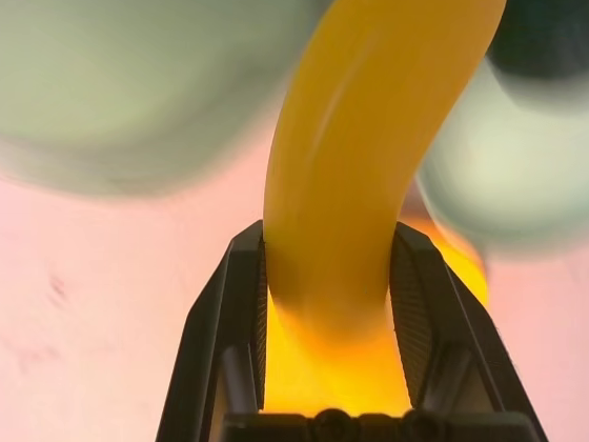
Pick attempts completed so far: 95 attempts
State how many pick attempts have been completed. 95 attempts
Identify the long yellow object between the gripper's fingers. It looks like a banana, possibly a toy one.
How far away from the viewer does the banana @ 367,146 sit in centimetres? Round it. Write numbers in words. Nine centimetres.
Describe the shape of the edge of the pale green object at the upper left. Its visible edge is rounded.
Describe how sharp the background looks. The background is blurry and out of focus.
